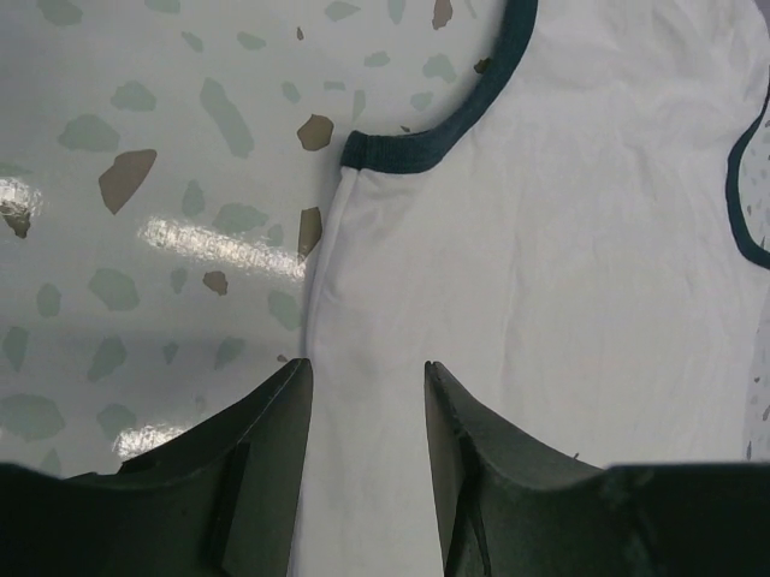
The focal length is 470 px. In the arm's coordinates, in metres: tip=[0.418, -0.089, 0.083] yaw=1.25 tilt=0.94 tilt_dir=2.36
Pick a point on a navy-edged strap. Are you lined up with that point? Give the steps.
Navy-edged strap: pixel (410, 153)
Spot straight below the gripper: (288, 341)
Error right in the picture ≈ 0.057 m
Error up in the picture ≈ 0.088 m
Picture right, in the arm's axes = (cos(yaw), sin(yaw)) = (cos(1.25), sin(1.25)) = (0.315, 0.949)
Picture up, in the arm's axes = (-sin(yaw), cos(yaw)) = (-0.949, 0.315)
Move = error right × picture right + error up × picture up = 0.057 × (0.315, 0.949) + 0.088 × (-0.949, 0.315) = (-0.066, 0.082) m
New position = tip + move = (0.418, -0.089) + (-0.066, 0.082) = (0.352, -0.007) m
Length of the move = √((-0.066)² + 0.082²) = 0.105 m
Lined up (within 0.02 m)? 0.105 ≥ 0.02, so no
